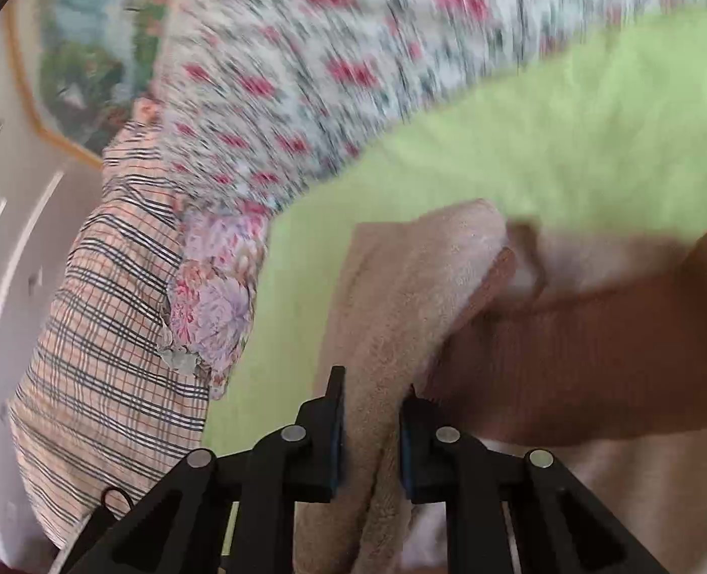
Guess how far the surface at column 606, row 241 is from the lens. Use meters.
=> About 0.137 m.
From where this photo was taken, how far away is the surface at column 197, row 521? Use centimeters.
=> About 4.7 cm from the camera.
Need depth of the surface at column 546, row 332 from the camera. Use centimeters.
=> Looks like 15.0 cm.
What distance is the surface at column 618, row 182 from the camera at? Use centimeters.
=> 13.5 cm.
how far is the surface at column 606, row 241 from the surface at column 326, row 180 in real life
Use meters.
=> Close to 0.391 m.
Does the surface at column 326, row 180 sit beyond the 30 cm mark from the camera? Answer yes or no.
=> Yes
